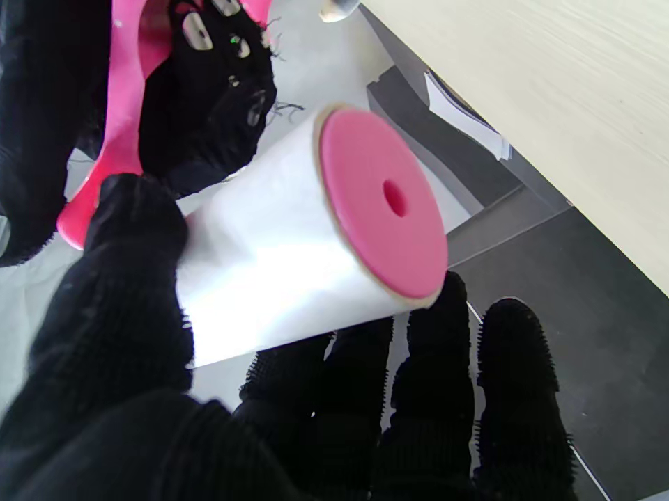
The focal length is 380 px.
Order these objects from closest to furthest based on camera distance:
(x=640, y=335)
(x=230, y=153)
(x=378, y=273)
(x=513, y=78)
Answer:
(x=378, y=273) < (x=230, y=153) < (x=513, y=78) < (x=640, y=335)

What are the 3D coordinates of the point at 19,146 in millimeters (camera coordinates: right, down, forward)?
(-96, -32, 110)

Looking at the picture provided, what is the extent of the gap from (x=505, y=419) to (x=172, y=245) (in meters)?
0.097

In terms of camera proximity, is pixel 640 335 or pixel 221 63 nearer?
pixel 221 63

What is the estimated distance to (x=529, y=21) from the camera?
0.323 meters

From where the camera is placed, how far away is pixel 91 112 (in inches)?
5.46

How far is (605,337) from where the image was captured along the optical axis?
17.12 inches

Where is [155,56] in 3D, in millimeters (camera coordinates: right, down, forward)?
(-70, -75, 145)

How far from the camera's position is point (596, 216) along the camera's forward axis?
399 millimetres

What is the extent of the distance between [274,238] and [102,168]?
0.371 ft

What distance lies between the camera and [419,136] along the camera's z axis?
0.660 metres

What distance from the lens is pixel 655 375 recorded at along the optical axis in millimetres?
409

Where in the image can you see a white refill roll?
[266,264]

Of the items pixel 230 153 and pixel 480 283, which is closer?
pixel 230 153

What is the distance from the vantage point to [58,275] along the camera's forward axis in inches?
28.39

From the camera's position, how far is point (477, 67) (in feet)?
1.449

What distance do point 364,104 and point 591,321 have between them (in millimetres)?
519

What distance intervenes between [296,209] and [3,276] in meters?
0.979
